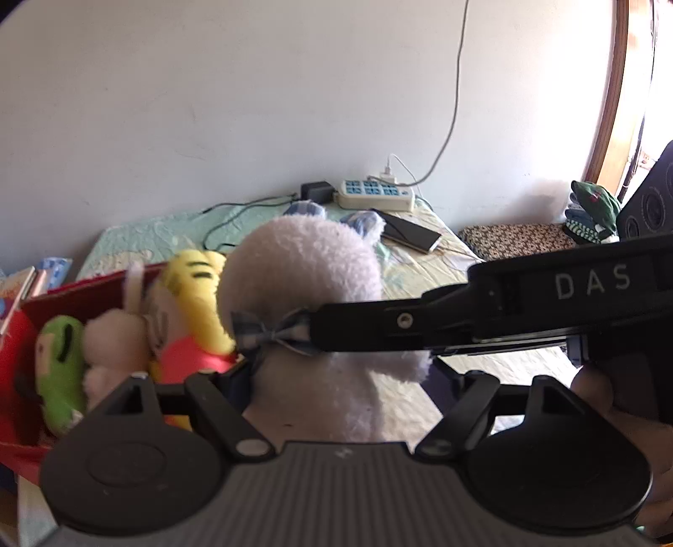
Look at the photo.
Say how far the point at (588, 345) is from the point at (408, 484). I need it in cm. Number only.
=> 8.2
Now find how far the point at (420, 202) is from the point at (580, 354). I need it in cm. Number only.
=> 66.5
Say whether the point at (594, 221) is located less than 40 centimeters from the camera that shot this. Reply YES or NO.
=> NO
Which is closer to the camera if you compare the point at (420, 202) and the point at (588, 345)?
=> point at (588, 345)
Less than 200 centimeters from the camera: is that where the point at (553, 184) is? Reply YES or NO.
=> YES
From where the camera sits, does the point at (408, 484) lie nearer than the point at (311, 311)? Reply YES or NO.
=> YES
Does the gap between the lens and the point at (580, 354) exceed 20 centimeters? Reply YES or NO.
=> NO
Measure the point at (553, 184) to the point at (594, 221), straight line. I need it in cm. Number only.
=> 22.8
